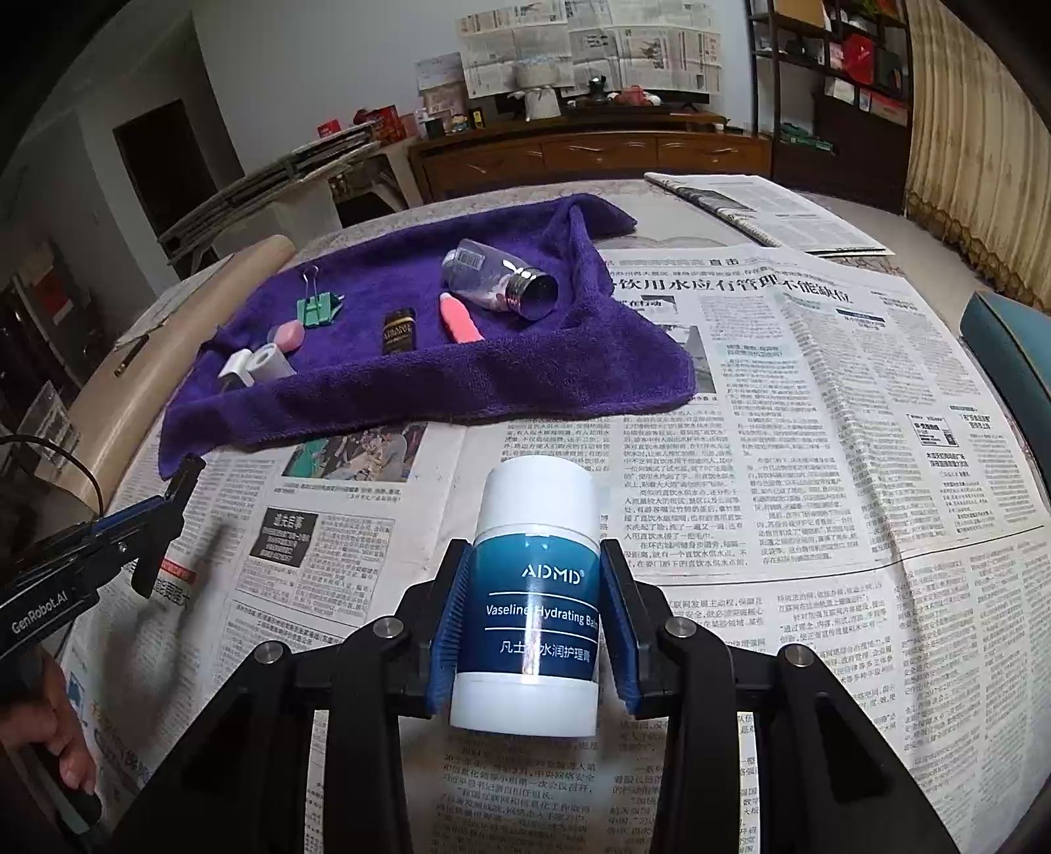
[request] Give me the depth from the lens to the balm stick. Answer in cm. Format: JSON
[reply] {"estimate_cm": 9.1}
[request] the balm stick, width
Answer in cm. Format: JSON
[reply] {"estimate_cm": 3.3}
